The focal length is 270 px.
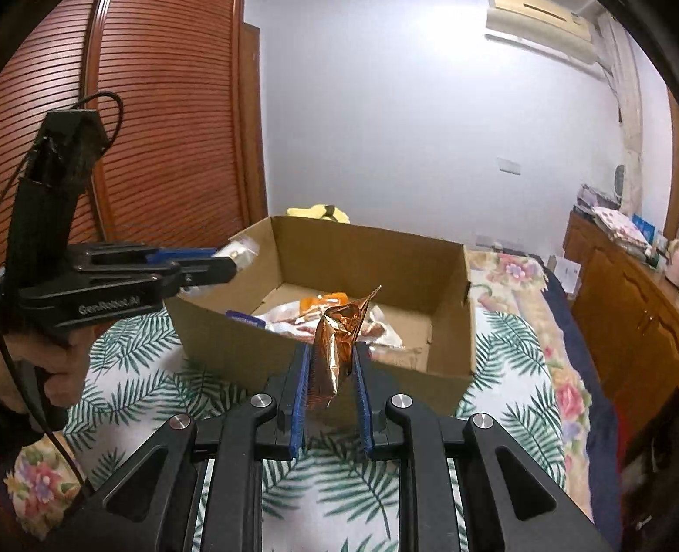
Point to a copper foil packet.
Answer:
(336, 340)

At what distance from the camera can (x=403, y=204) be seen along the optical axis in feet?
6.468

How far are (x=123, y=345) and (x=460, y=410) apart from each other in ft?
1.576

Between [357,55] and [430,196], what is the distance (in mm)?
1214

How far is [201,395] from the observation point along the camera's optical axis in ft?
0.855

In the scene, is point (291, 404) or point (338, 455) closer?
point (291, 404)

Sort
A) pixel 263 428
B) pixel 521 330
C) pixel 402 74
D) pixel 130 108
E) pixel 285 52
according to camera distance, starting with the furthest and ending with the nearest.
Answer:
1. pixel 285 52
2. pixel 402 74
3. pixel 130 108
4. pixel 521 330
5. pixel 263 428

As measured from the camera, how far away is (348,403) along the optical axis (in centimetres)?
20.6

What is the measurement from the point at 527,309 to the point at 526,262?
0.385m

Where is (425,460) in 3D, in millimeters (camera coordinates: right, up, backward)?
(22, -46, -53)

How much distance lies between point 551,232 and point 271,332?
2.265 metres

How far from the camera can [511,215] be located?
169.6cm

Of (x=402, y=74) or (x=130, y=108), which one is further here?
(x=402, y=74)

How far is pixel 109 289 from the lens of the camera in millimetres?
90

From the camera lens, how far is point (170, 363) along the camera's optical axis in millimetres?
297

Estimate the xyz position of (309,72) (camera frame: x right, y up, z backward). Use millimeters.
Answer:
(-219, 1592, -1639)

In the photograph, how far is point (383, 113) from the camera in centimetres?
166.4

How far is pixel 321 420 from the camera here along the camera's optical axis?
9.58 inches
